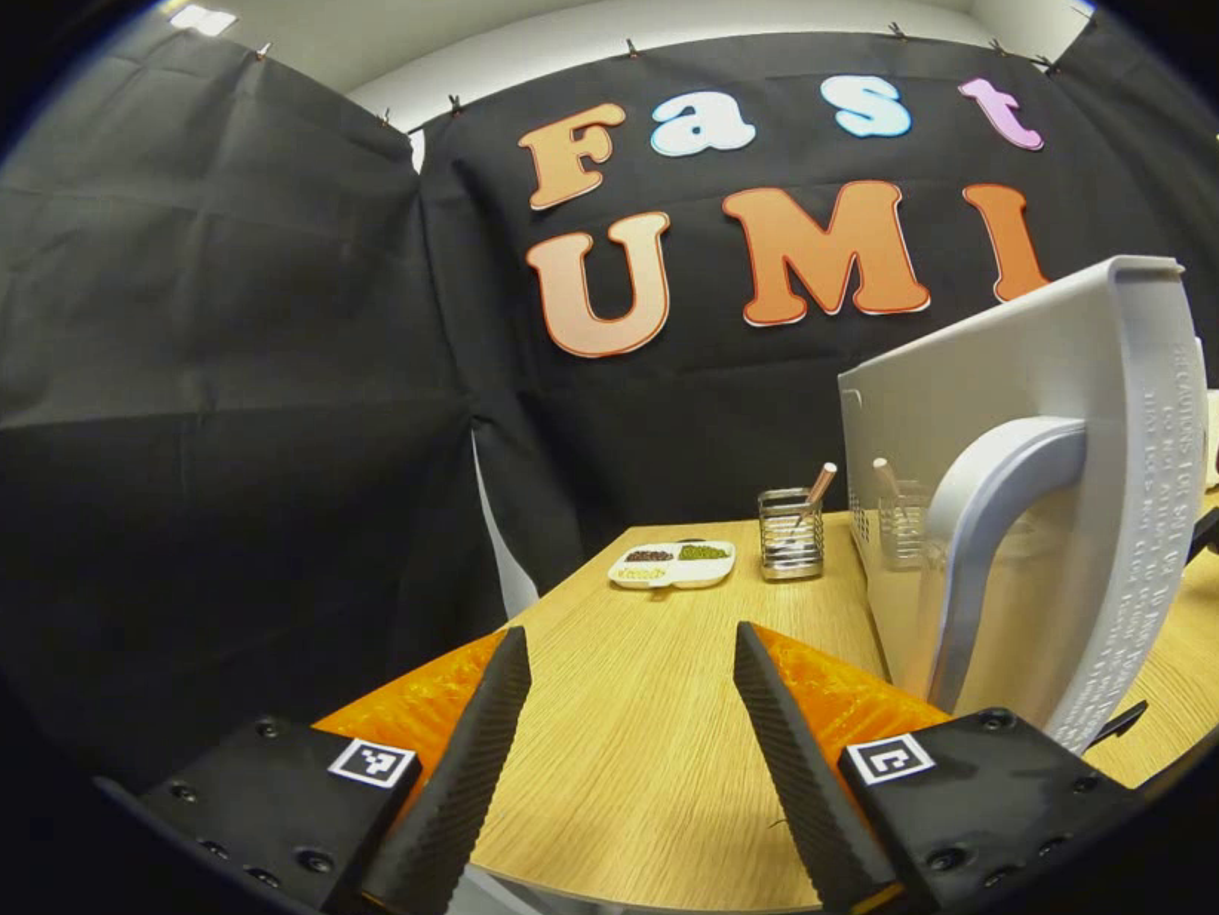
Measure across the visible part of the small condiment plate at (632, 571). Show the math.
Physical span ≈ 15.9 cm
Edge pixels: (614, 564), (733, 564)
Span in the image = 733 - 614 = 119 px
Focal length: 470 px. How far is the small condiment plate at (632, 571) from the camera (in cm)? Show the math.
Distance from the camera = focal length * physical span / span in the image = 470 * 15.9 / 119 = 62.8 cm
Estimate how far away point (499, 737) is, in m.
0.10
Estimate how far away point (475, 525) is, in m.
1.00
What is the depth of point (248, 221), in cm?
55.2
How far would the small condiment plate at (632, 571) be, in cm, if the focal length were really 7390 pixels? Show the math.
Distance from the camera = focal length * physical span / span in the image = 7390 * 15.9 / 119 = 987.4 cm
